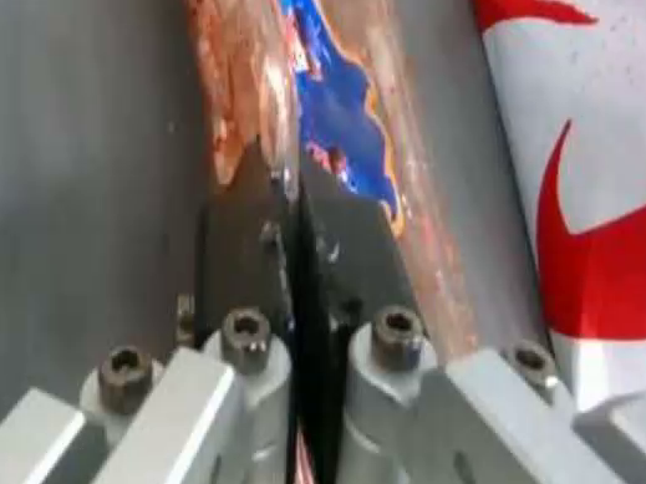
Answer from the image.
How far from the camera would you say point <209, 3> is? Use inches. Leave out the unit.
5.6
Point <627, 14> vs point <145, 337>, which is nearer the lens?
point <145, 337>
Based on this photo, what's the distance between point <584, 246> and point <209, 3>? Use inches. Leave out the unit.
11.4
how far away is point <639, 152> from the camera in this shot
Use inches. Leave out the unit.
14.2
